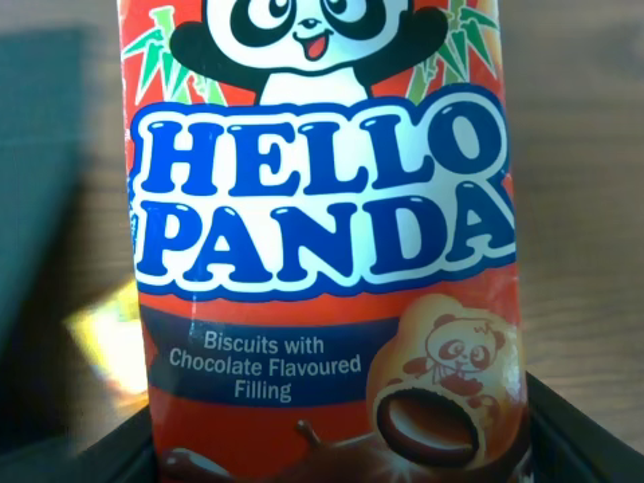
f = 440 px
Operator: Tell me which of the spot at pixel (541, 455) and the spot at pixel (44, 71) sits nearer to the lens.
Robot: spot at pixel (541, 455)
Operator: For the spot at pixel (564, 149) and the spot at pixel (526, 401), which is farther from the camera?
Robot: spot at pixel (564, 149)
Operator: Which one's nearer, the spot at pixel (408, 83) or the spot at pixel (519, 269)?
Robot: spot at pixel (408, 83)
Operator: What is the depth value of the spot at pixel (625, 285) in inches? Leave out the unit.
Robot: 8.5
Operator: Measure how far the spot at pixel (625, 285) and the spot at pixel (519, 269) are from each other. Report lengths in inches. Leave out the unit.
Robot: 2.2
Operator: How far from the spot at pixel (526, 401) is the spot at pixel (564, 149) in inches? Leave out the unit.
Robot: 8.2
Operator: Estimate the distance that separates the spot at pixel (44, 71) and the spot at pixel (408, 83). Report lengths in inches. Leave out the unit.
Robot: 11.3
